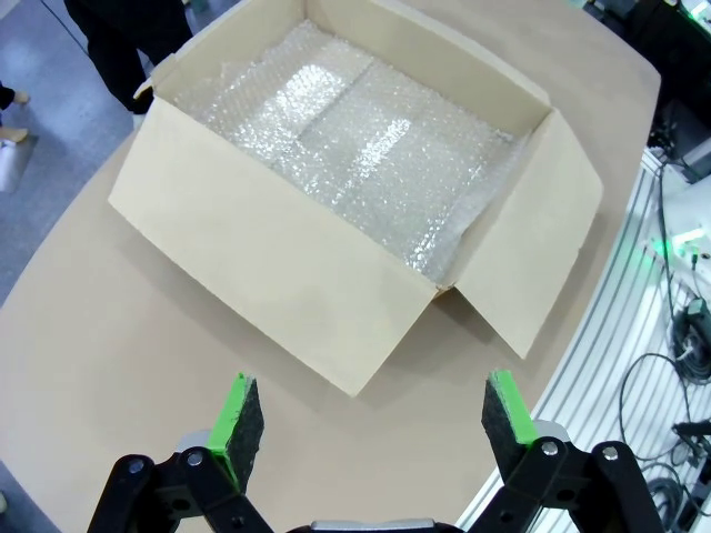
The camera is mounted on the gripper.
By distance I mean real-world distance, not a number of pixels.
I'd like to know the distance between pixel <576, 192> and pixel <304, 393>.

361 millimeters

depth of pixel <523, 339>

357 millimeters

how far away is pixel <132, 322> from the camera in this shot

393 millimeters

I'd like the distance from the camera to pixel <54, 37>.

1431 millimeters

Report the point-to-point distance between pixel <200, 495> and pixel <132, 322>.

372 millimeters

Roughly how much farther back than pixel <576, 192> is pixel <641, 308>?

218 millimeters

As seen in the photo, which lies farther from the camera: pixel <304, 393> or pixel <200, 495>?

pixel <304, 393>

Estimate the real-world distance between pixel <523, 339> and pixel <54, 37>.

2449 millimeters

